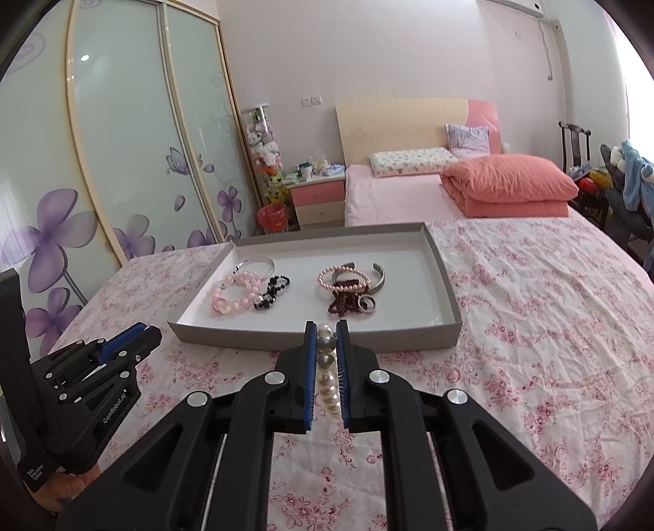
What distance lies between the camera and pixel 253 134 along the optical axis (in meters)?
1.862

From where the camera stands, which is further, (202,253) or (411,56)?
(411,56)

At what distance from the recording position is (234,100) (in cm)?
183.3

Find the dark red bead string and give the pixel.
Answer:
(346, 300)

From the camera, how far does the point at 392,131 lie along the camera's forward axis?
1.864 m

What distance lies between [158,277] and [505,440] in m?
0.564

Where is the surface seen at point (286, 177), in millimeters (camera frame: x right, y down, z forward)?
(-333, -729, 1998)

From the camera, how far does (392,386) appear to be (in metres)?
0.071

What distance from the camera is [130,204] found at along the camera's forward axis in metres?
0.917

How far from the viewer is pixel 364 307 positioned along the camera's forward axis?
274 millimetres

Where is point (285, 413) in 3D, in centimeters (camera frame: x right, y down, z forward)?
(-1.2, 4.4, 6.5)

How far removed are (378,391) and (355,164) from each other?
2195mm

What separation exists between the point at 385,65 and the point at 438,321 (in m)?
2.244

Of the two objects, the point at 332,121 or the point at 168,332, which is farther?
the point at 332,121

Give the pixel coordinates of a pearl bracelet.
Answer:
(327,369)

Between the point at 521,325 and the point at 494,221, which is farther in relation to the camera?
the point at 494,221

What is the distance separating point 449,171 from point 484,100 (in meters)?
1.281

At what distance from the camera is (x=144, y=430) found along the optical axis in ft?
0.546

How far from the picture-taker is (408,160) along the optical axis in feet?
5.450
